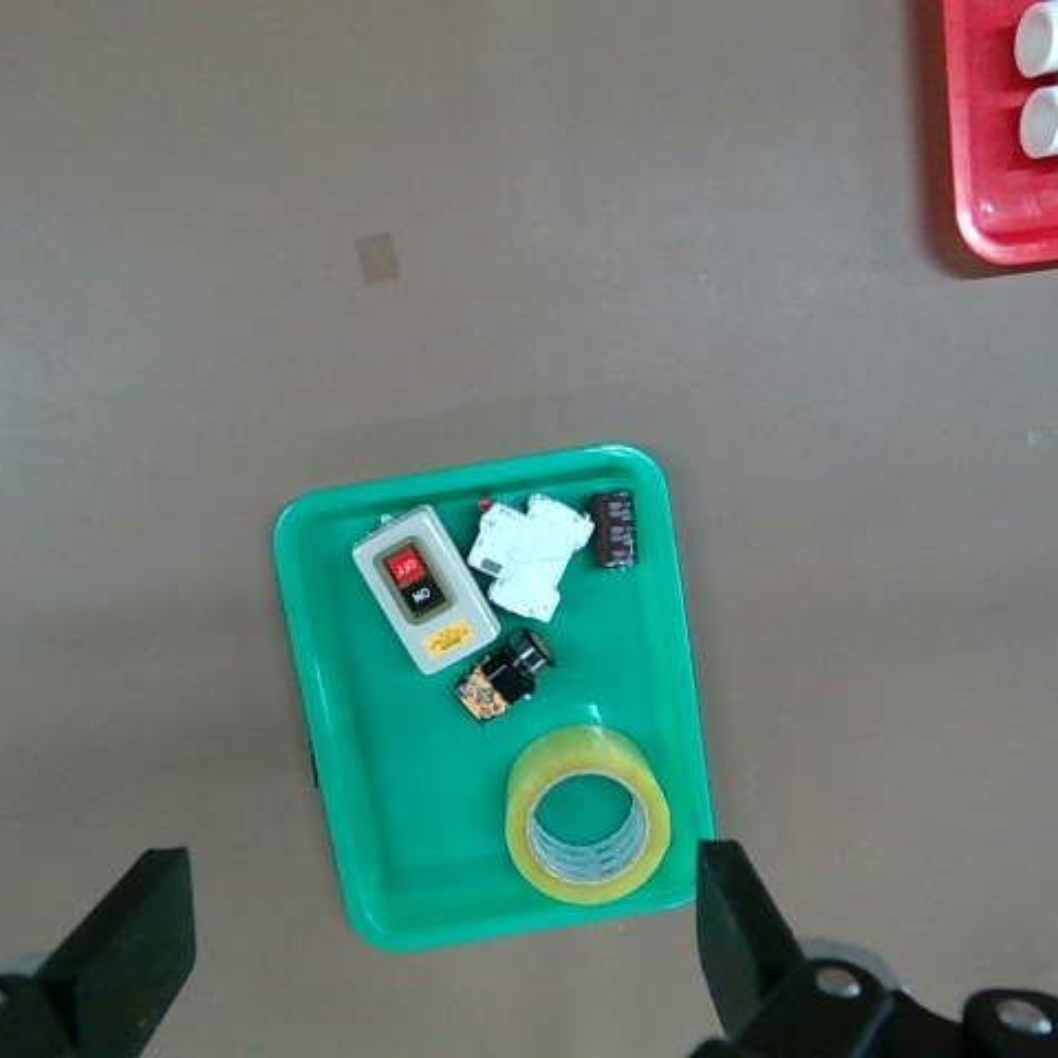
Is the statement that the green tray located at (411, 770) outsizes the tape located at (576, 871) in real life untrue? no
If a camera held a short fixed distance away must tile images to capture a whole object, which of the green tray located at (411, 770) or the tape located at (576, 871) would need more tiles? the green tray
